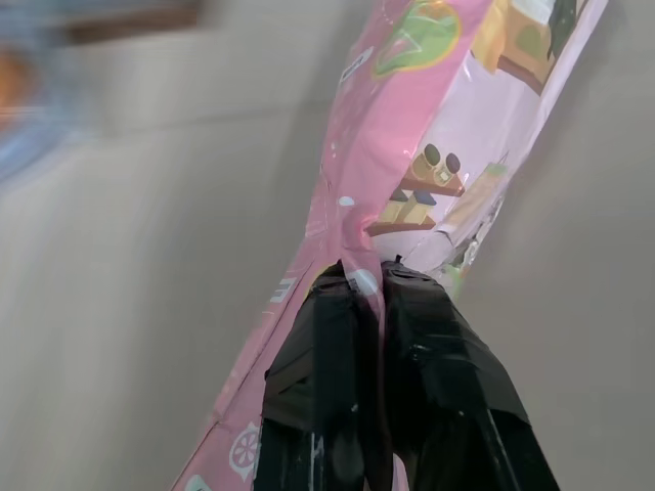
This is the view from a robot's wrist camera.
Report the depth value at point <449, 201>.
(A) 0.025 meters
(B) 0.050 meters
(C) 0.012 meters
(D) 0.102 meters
D
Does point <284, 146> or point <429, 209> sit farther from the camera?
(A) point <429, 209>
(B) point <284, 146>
B
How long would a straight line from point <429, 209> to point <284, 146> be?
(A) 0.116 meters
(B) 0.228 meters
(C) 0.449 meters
A
